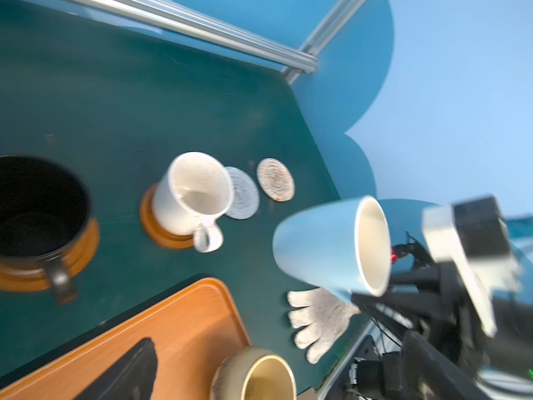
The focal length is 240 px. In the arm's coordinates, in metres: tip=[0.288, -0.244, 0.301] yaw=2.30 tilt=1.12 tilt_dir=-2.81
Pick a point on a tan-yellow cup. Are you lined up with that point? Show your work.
Tan-yellow cup: pixel (261, 367)
Where the gripper would land, going straight down: (121, 350)
Offset right in the image ~ 0.163 m
Offset up in the image ~ -0.021 m
Image right, in the arm's axes = (cos(yaw), sin(yaw)) = (cos(2.30), sin(2.30)) = (-0.666, 0.746)
Image up, in the arm's axes = (-sin(yaw), cos(yaw)) = (-0.746, -0.666)
Move = offset right * image right + offset up * image up = 0.163 * (-0.666, 0.746) + (-0.021) * (-0.746, -0.666) = (-0.093, 0.136) m
Target = tip + move = (0.288, -0.244) + (-0.093, 0.136) = (0.195, -0.108) m
Length of the move = sqrt((-0.093)**2 + 0.136**2) = 0.165 m
Lined up (within 0.02 m)? 0.165 >= 0.02, so no
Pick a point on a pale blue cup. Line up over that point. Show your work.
Pale blue cup: pixel (331, 243)
Where the gripper would land, going straight down: (121, 350)
Offset right in the image ~ 0.103 m
Offset up in the image ~ 0.075 m
Image right, in the arm's axes = (cos(yaw), sin(yaw)) = (cos(2.30), sin(2.30)) = (-0.666, 0.746)
Image up, in the arm's axes = (-sin(yaw), cos(yaw)) = (-0.746, -0.666)
Move = offset right * image right + offset up * image up = 0.103 * (-0.666, 0.746) + 0.075 * (-0.746, -0.666) = (-0.125, 0.027) m
Target = tip + move = (0.288, -0.244) + (-0.125, 0.027) = (0.163, -0.217) m
Length of the move = sqrt((-0.125)**2 + 0.027**2) = 0.128 m
Already lined up (within 0.02 m)? 0.128 >= 0.02, so no
